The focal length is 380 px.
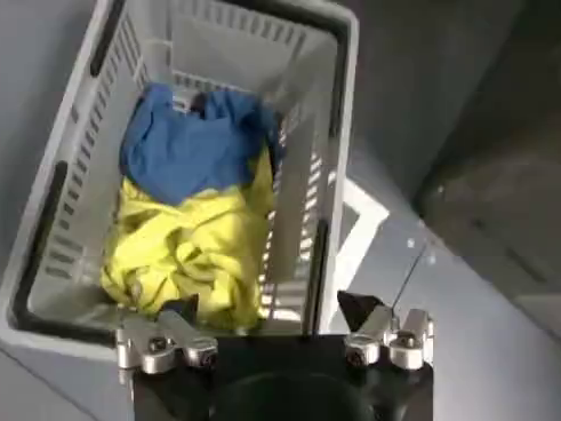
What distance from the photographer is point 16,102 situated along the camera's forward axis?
482mm

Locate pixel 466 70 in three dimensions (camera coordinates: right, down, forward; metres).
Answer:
(0.323, -0.244, 0.680)

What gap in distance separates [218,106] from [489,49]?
1.732 feet

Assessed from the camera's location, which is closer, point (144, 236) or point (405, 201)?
point (144, 236)

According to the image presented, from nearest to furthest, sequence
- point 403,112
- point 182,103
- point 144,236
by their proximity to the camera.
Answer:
point 144,236, point 182,103, point 403,112

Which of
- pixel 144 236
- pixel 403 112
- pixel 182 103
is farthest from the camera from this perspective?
pixel 403 112

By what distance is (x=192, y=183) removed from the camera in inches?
17.22

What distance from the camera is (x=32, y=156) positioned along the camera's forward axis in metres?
0.47

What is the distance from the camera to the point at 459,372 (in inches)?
21.46

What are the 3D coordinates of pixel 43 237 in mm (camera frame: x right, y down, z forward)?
(-191, 22, 290)

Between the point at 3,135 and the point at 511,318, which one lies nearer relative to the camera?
the point at 3,135

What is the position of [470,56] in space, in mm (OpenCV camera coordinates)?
(335, -272, 692)

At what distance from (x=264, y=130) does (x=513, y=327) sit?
18.57 inches

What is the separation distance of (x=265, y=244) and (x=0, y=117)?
0.39 m

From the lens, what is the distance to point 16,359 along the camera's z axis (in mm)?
418

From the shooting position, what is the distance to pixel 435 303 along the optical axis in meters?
0.56

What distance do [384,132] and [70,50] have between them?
0.48 m

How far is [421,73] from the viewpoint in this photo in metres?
0.66

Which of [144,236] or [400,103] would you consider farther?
[400,103]

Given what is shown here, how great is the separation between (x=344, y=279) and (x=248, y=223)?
6.88 inches

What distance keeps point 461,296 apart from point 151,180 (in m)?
0.47

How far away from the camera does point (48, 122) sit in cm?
48.6

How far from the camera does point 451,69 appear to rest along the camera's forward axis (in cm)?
67.5
